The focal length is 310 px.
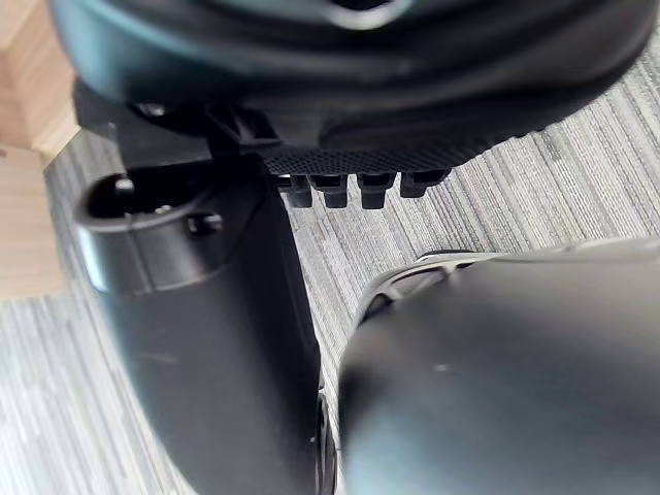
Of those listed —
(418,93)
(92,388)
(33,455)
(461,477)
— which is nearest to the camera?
(418,93)

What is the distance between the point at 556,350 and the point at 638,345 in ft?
0.07

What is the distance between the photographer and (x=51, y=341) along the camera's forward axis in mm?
1060

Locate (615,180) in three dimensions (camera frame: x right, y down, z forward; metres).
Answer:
(0.446, -0.112, 0.493)

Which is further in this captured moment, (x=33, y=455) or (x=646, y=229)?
(x=33, y=455)

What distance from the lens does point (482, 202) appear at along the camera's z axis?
1.853ft

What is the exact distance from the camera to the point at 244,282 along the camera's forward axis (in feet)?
0.17

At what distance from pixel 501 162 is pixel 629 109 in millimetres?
193

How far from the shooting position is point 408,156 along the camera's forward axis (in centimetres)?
7.0

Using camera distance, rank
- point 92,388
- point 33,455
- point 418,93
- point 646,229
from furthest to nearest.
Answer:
point 33,455, point 92,388, point 646,229, point 418,93

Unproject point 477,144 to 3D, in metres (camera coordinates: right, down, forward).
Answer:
(0.030, -0.022, 0.066)

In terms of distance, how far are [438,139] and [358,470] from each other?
9.1 cm

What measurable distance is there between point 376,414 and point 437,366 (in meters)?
0.02

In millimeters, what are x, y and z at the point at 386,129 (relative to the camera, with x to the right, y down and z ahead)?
(9, -22, 55)

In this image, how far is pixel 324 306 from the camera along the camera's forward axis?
68.4cm

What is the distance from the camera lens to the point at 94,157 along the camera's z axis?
3.063 ft

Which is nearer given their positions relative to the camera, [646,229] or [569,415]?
[569,415]

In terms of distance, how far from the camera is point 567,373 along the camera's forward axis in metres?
0.07

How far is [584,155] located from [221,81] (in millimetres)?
639

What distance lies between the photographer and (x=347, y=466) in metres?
0.09

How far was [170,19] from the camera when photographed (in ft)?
0.12

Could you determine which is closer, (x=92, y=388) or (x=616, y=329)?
(x=616, y=329)

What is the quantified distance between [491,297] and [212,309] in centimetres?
7.9
